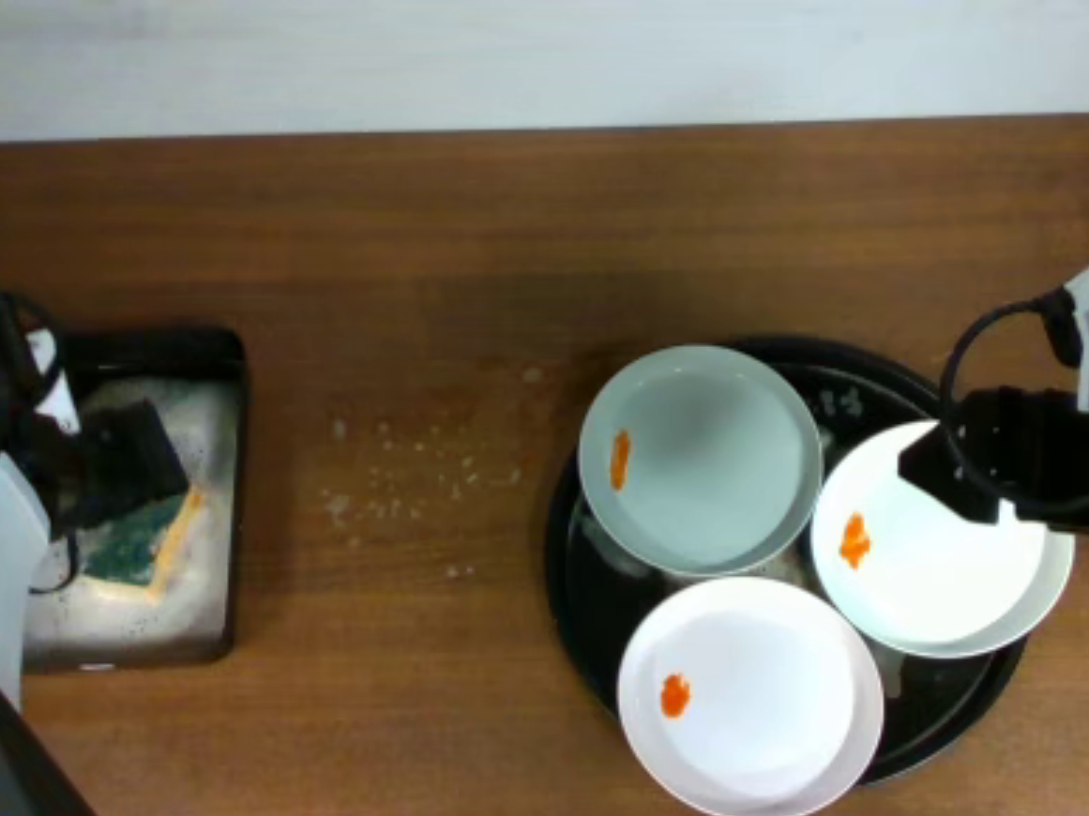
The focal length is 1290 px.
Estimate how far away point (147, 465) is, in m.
0.821
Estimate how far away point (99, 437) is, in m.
0.796
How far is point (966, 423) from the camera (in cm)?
65.1
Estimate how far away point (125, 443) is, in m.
0.799
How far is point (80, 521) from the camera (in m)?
0.787
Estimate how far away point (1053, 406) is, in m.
0.615
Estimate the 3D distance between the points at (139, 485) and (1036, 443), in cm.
53.5
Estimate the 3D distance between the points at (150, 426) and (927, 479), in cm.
49.2
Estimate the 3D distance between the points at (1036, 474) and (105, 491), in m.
0.551
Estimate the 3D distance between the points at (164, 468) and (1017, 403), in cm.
52.6
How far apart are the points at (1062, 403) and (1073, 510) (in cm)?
5.2
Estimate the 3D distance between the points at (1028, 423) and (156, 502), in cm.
53.7
